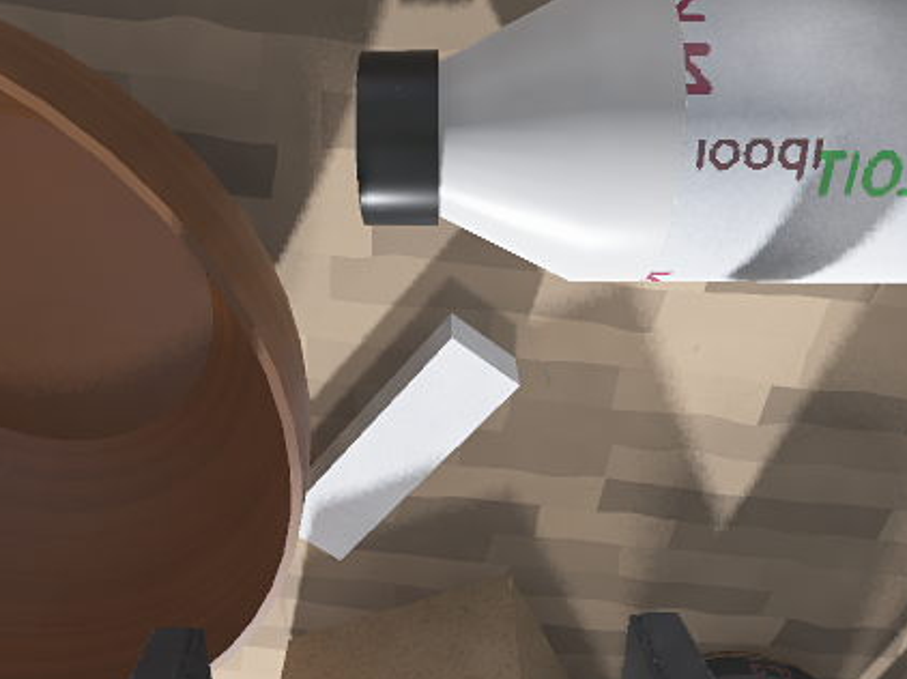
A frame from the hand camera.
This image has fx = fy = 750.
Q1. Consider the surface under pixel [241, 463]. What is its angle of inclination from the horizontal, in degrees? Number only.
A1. 56

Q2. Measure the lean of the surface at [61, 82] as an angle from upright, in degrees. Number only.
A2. 4

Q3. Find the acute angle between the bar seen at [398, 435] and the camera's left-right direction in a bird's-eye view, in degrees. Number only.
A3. 51

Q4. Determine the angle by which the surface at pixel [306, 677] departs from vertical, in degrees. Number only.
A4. 0

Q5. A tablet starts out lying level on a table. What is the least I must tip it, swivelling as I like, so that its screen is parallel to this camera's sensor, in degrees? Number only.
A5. 30

